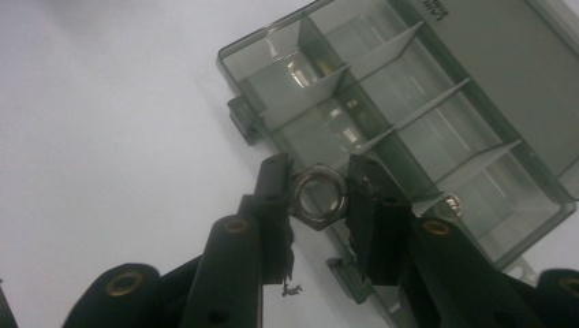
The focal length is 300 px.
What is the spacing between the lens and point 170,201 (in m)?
0.200

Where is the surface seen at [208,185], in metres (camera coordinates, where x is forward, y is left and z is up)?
(0.204, 0.055, -0.015)

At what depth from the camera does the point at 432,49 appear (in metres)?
0.201

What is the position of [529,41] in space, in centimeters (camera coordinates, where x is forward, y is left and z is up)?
(23.9, -19.5, 9.9)

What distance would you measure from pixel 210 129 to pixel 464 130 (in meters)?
0.187

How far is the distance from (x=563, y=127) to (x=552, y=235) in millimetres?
82

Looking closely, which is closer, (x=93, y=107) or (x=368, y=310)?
(x=368, y=310)

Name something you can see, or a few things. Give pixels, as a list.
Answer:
- metal hex nut (317, 198)

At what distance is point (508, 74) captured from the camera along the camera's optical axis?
0.760 feet

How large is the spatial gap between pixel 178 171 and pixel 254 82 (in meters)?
0.085

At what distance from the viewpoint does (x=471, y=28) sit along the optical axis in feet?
0.787

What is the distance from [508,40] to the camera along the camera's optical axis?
0.238 m

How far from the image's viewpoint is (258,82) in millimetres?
221

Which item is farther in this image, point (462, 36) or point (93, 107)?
point (462, 36)

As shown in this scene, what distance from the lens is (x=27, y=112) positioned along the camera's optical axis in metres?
0.209

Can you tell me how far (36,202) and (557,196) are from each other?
329 mm

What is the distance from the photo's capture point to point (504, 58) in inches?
9.24

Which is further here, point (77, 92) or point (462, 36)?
point (462, 36)
